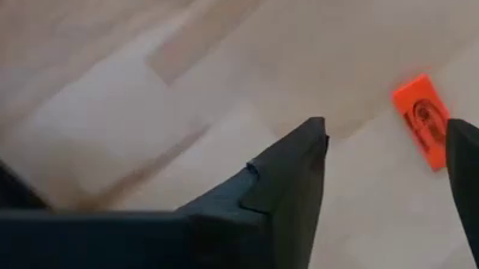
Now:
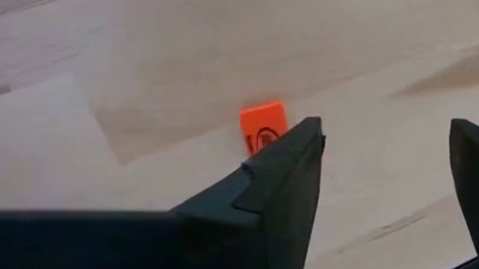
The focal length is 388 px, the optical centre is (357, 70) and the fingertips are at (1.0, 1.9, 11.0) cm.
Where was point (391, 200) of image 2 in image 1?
out of view
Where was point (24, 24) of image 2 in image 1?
[200, 74]
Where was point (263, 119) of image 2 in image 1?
[413, 95]
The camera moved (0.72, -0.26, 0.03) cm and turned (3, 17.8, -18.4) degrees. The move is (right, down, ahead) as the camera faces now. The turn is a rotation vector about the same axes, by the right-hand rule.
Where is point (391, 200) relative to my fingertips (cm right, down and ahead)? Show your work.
In image 1: out of view, so can't triangulate
Depth by eye ~ 20.3 cm
Right of the camera = (x - centre x) * depth / focal length = (391 - 357) * 20.3 / 388 = 1.8 cm
Down from the camera = (y - centre y) * depth / focal length = (200 - 70) * 20.3 / 388 = 6.8 cm
From the fingertips = (right, down, depth) - fingertips = (1.8, 6.8, 20.3) - (1.0, 1.9, 11.0) = (0.8, 4.9, 9.3) cm
Would closing now pinch that exact spot? no
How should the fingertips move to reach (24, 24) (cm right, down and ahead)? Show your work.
In image 1: (200, 74)
Lens distortion: small, but the point shifts too little to triangulate reliably
Depth by eye ~ 13.5 cm
Right of the camera ~ -11.8 cm
Down from the camera ~ -1.6 cm
From the fingertips = (right, down, depth) - fingertips = (-11.8, -1.6, 13.5) - (1.0, 1.9, 11.0) = (-12.8, -3.5, 2.5) cm
Would closing now pinch that exact spot? no
